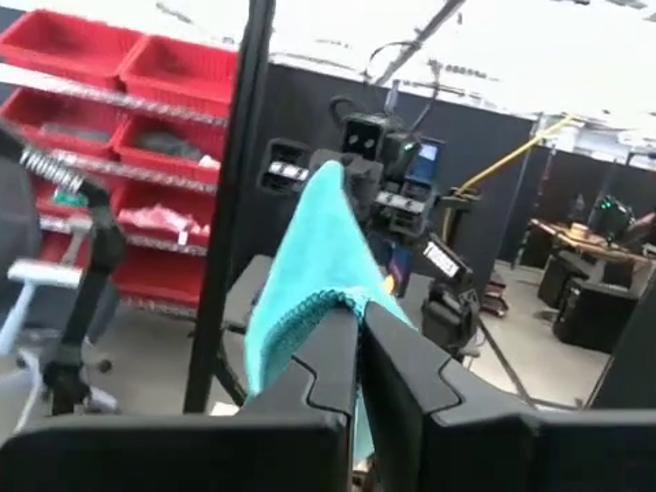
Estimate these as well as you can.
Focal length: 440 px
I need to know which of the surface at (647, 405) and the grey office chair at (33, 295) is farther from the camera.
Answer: surface at (647, 405)
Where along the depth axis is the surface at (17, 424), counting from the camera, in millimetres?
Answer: 1981
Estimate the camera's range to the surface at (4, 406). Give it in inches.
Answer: 81.2
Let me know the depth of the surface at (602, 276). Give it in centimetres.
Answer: 516.1
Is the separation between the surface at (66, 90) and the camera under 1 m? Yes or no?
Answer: no
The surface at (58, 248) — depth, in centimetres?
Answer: 236.2
